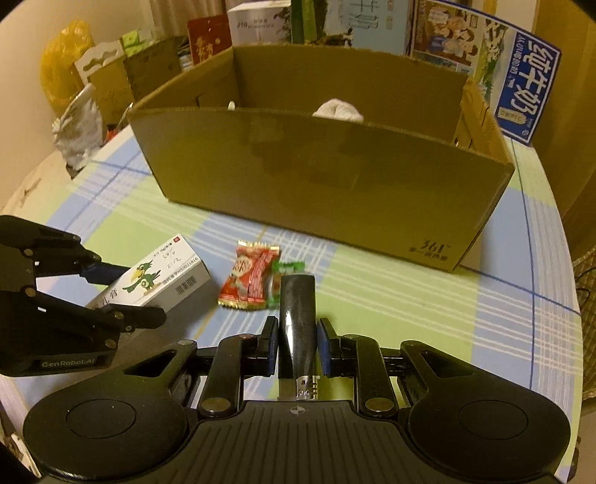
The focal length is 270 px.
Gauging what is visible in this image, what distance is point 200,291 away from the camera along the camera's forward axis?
0.235 m

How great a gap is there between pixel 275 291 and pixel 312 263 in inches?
1.76

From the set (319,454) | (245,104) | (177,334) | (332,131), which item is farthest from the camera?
(245,104)

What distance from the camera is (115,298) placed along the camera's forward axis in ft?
0.573

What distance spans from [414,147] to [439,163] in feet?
0.066

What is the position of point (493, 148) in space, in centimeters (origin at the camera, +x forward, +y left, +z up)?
(15.8, -14.7, 8.1)

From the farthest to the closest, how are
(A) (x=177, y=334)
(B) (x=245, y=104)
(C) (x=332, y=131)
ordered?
(B) (x=245, y=104) → (A) (x=177, y=334) → (C) (x=332, y=131)

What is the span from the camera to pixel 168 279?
17.8cm

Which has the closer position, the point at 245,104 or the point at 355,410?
the point at 355,410

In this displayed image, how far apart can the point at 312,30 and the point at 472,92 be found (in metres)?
0.300

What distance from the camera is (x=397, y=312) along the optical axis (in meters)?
0.216

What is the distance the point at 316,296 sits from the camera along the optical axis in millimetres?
229

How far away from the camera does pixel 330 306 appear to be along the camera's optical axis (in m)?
0.223

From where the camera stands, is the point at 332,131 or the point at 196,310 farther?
the point at 196,310

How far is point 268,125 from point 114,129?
3.649 ft

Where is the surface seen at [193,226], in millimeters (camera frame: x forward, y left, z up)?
(281, 111, 33)

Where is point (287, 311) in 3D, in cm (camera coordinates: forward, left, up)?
(12.1, 0.5, -2.4)

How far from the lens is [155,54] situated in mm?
824

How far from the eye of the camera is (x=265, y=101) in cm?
36.2

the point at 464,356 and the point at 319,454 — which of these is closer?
the point at 319,454

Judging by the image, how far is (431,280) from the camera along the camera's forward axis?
229mm

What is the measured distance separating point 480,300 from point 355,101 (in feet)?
0.931

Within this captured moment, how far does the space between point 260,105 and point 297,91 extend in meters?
0.065
